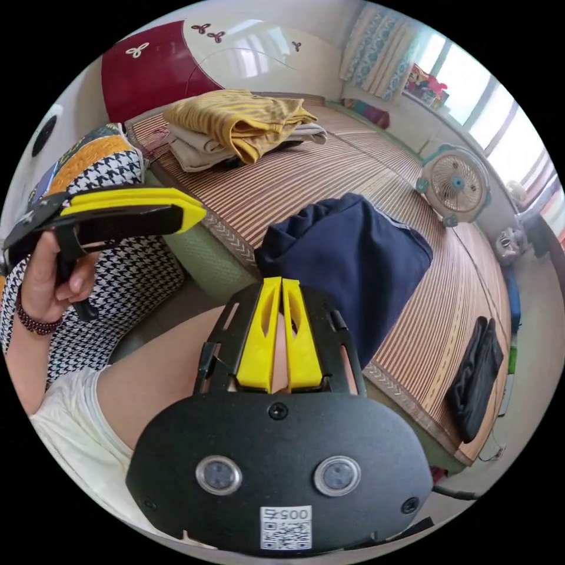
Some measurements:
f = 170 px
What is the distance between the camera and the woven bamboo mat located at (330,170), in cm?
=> Around 41.9 cm.
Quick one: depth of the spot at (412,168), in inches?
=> Around 25.9 in.
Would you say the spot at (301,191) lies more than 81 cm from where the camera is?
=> No.
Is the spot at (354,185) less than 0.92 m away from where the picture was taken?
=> Yes.
